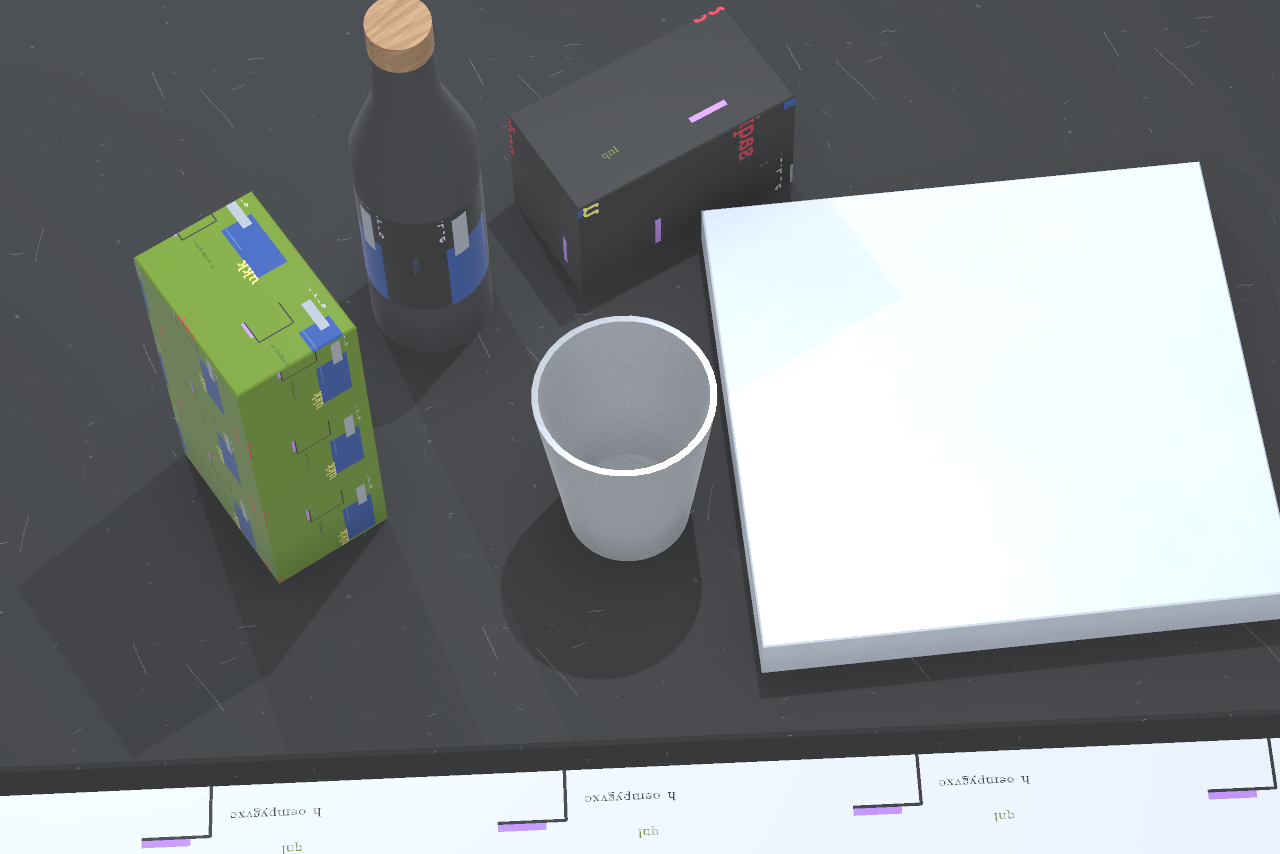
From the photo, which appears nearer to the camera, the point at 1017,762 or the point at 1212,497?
the point at 1212,497

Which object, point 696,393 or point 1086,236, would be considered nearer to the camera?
point 696,393

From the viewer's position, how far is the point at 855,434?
1.638 meters

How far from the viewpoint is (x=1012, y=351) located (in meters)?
1.660

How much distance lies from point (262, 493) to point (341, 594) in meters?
0.093

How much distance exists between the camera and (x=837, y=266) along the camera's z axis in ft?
5.529

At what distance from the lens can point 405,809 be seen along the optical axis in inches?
97.37

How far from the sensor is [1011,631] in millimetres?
1598

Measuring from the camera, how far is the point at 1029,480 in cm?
162.5

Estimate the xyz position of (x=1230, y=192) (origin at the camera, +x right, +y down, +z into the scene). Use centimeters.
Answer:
(29.7, -11.8, 173.7)

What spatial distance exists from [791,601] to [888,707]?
2.63 inches

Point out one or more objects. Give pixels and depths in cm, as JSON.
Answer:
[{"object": "bottle", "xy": [418, 190], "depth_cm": 157.5}, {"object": "cup", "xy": [625, 423], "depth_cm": 164.3}]

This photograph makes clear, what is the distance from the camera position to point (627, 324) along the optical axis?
158.2 cm

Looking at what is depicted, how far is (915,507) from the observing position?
1618 millimetres

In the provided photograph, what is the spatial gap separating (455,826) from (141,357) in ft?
2.754

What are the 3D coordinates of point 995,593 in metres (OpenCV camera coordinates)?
(0.164, 0.077, 1.595)

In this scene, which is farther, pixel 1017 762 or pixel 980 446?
pixel 1017 762

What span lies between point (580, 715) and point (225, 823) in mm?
924
